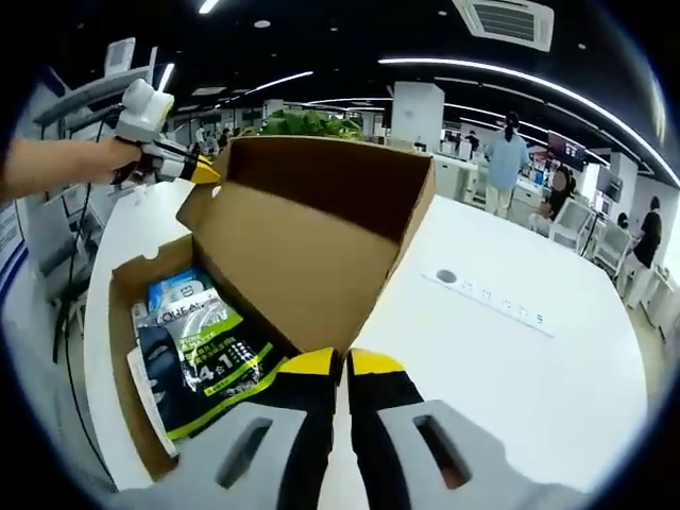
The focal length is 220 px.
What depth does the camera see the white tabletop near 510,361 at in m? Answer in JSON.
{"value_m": 0.2}
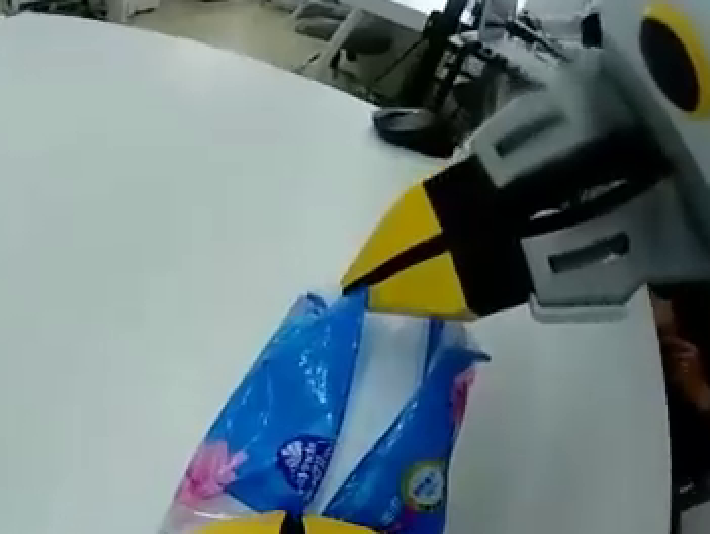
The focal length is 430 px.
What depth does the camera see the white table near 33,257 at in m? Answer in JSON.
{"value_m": 0.2}
